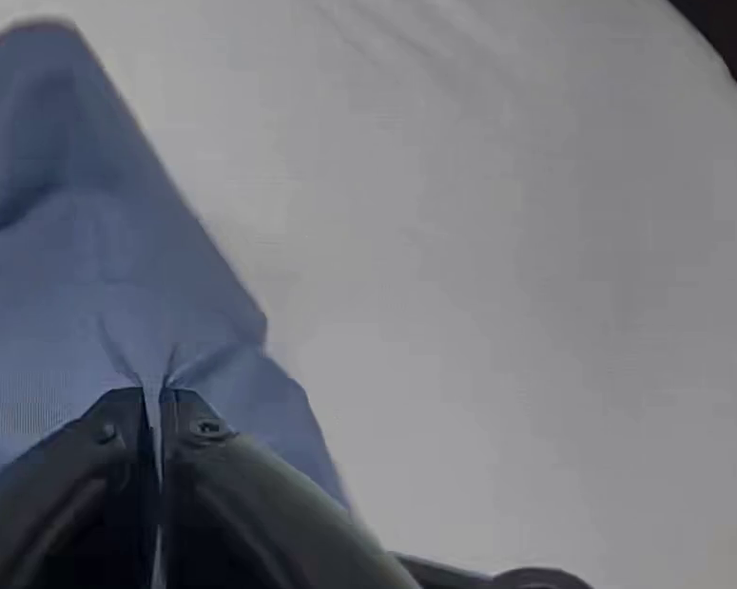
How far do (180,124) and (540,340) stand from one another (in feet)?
0.507

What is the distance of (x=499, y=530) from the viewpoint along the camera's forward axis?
0.529 feet

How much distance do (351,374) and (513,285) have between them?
0.246 ft

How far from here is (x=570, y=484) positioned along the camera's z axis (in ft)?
0.581

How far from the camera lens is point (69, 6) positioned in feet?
0.624

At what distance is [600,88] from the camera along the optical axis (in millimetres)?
302

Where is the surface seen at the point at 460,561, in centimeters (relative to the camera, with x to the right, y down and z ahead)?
(3.2, 7.8, 15.3)

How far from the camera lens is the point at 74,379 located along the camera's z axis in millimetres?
119

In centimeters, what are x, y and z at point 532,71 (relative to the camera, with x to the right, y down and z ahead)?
(9.8, -11.4, 28.2)

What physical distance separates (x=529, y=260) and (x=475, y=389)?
0.200 ft

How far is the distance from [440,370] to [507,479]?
4.2cm

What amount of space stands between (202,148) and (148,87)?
1.45 inches

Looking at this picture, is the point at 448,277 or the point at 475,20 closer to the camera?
the point at 448,277

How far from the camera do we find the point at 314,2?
247 mm

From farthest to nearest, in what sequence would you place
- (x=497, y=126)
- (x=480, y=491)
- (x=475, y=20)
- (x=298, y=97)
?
(x=475, y=20) > (x=497, y=126) > (x=298, y=97) > (x=480, y=491)

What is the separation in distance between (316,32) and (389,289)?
0.134 m

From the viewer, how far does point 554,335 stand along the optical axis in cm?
20.1

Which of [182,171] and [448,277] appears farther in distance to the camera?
[448,277]

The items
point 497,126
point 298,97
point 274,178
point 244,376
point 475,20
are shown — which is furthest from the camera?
point 475,20

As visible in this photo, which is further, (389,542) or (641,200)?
(641,200)

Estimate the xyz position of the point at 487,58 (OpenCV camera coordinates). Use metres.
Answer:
(0.070, -0.119, 0.272)

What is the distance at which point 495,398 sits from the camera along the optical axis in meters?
0.180

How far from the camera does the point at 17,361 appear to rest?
0.115 m
